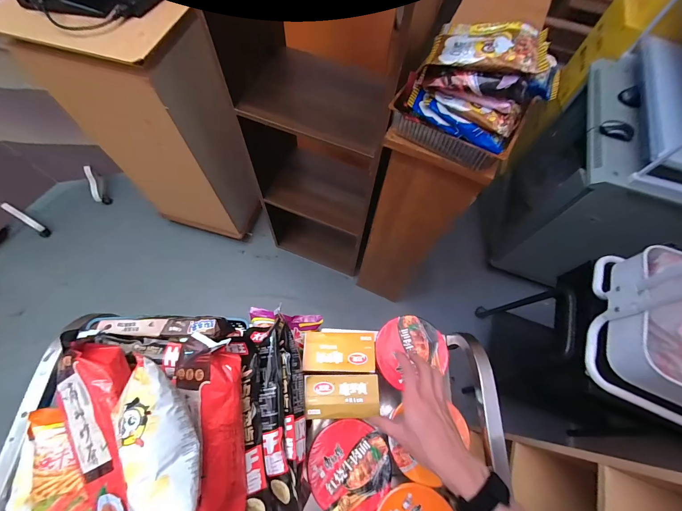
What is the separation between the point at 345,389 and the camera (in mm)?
482

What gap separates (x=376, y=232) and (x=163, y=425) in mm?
734

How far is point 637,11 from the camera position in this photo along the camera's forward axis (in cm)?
101.3

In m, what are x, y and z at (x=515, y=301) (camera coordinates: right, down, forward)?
(0.676, 0.177, 1.159)

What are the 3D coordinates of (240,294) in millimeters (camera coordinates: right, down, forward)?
(-457, 175, 1360)

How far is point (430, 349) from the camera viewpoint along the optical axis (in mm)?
547

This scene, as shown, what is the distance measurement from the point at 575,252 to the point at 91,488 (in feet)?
4.437

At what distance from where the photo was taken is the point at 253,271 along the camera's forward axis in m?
1.365

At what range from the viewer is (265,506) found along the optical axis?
0.408 m

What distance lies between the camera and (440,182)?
64.4 centimetres

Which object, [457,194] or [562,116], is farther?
[562,116]

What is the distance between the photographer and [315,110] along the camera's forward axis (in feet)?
2.835

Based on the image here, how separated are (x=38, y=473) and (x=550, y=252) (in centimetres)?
139.9

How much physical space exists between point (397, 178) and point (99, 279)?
1.410m

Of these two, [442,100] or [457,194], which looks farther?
[457,194]

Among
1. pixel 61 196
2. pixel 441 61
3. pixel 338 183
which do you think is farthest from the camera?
pixel 61 196

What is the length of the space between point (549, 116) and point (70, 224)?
2.184 m

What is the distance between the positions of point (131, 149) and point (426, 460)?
1.204 meters

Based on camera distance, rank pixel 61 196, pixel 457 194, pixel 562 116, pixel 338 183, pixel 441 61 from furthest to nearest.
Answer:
1. pixel 61 196
2. pixel 562 116
3. pixel 338 183
4. pixel 457 194
5. pixel 441 61

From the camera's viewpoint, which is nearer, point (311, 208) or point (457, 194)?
point (457, 194)

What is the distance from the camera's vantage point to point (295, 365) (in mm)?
461

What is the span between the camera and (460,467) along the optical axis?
0.358m

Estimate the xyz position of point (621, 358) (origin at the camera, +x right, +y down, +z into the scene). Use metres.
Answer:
(0.606, 0.221, 0.647)
